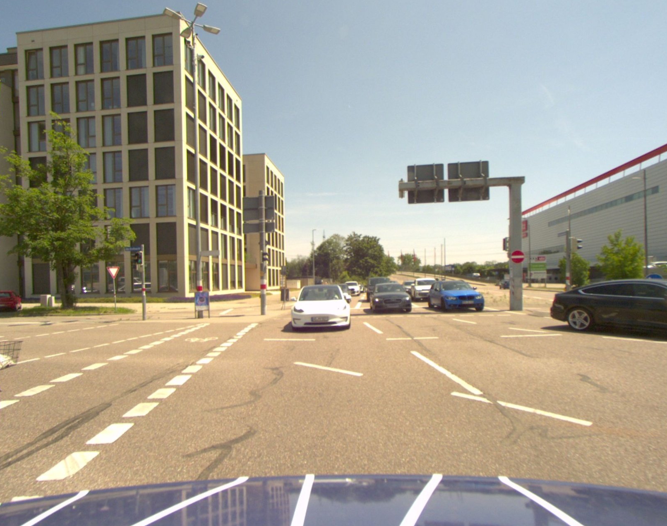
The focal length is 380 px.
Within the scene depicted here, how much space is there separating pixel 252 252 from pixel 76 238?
4172 cm

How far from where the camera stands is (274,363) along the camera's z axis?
749 centimetres

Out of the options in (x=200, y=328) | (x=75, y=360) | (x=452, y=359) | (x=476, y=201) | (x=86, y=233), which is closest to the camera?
(x=452, y=359)

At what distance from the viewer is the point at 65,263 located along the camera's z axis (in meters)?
22.9

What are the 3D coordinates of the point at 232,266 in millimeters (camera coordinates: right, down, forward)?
(-12814, 461, 46410)

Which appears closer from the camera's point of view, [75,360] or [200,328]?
[75,360]

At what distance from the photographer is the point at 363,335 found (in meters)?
11.2

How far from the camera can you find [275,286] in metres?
66.8

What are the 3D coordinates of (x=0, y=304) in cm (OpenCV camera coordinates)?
(-2196, 272, 2327)

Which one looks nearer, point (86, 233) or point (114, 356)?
point (114, 356)

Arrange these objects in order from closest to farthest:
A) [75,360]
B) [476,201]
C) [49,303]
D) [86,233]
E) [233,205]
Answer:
1. [75,360]
2. [476,201]
3. [86,233]
4. [49,303]
5. [233,205]

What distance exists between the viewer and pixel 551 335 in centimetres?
1054

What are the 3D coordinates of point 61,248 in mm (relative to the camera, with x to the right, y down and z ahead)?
(-16687, -850, 22055)

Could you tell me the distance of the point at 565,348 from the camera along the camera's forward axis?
341 inches

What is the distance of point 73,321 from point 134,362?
1373 cm

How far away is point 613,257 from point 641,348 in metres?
48.9

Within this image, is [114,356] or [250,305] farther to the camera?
[250,305]

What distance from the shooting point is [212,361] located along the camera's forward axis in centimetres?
765

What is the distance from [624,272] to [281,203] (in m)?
54.1

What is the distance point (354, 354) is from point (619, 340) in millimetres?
6614

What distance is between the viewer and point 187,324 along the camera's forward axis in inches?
607

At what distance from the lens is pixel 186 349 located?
30.4 feet

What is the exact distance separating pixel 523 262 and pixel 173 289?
96.9ft
